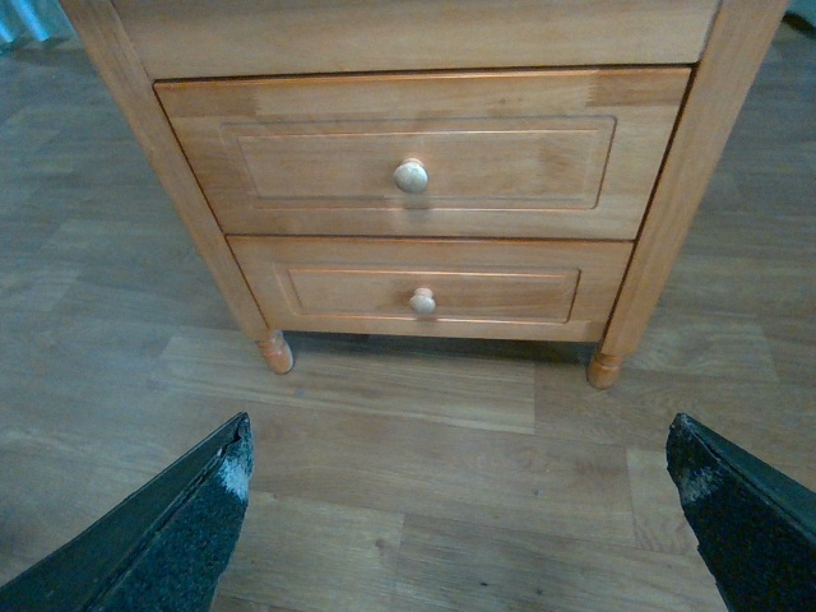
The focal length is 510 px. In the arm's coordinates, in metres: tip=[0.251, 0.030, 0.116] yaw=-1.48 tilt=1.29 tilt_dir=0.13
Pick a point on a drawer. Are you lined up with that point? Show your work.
Drawer: pixel (421, 153)
Where the gripper would land if lowered straight down: below the image
Offset right in the image ≈ -0.013 m
Offset up in the image ≈ 0.300 m
Image right, in the arm's axes = (cos(yaw), sin(yaw)) = (cos(-1.48), sin(-1.48)) = (0.091, -0.996)
Image up, in the arm's axes = (-sin(yaw), cos(yaw)) = (0.996, 0.091)
Move = offset right × image right + offset up × image up = -0.013 × (0.091, -0.996) + 0.300 × (0.996, 0.091) = (0.298, 0.040) m
New position = tip + move = (0.251, 0.030) + (0.298, 0.040) = (0.549, 0.070) m
Distance to move = √(0.298² + 0.040²) = 0.301 m
Lined up (within 0.02 m)? 0.301 ≥ 0.02, so no
